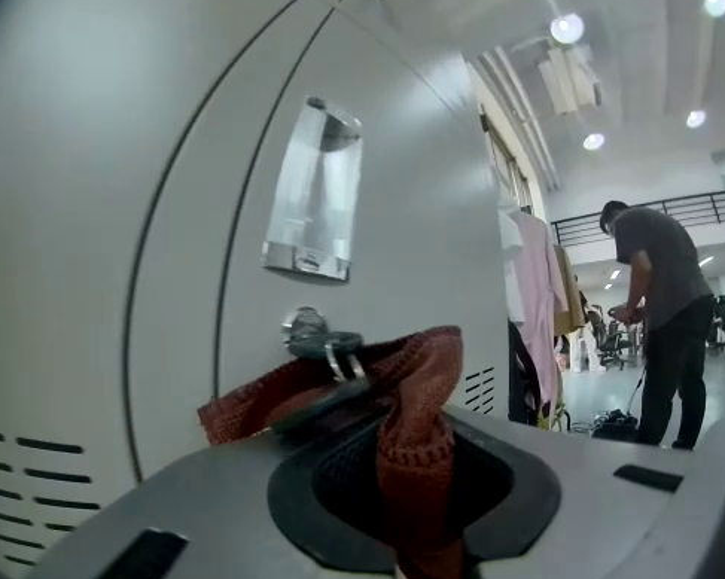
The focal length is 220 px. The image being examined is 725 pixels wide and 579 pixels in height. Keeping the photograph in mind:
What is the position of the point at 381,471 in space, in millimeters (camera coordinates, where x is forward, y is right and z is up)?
(73, 5, -71)

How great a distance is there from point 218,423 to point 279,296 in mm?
63

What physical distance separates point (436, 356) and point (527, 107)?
5239mm

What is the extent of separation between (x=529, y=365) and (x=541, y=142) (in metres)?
5.314

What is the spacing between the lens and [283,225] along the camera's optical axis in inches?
3.81

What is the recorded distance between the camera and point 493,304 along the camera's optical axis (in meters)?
0.221

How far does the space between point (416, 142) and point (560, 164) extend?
21.517 feet

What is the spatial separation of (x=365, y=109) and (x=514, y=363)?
81.7 centimetres

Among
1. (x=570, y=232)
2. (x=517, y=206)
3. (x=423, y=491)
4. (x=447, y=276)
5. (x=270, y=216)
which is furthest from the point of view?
(x=570, y=232)

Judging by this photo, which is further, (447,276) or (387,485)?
(447,276)

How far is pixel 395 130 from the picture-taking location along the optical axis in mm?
152

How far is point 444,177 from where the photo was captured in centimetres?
18.7

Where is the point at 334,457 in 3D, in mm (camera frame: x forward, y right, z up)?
(69, -12, -59)

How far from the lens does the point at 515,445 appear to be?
2.13 inches

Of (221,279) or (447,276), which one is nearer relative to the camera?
(221,279)

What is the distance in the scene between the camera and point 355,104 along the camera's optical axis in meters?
0.130

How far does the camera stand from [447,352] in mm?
89

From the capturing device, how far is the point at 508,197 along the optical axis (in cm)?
89.6

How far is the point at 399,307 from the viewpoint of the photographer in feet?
0.435

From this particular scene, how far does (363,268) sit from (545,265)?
1145 mm

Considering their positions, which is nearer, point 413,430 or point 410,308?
point 413,430

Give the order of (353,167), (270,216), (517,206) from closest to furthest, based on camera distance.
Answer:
1. (270,216)
2. (353,167)
3. (517,206)

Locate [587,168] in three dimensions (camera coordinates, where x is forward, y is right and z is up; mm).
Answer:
(3367, 5151, 3010)
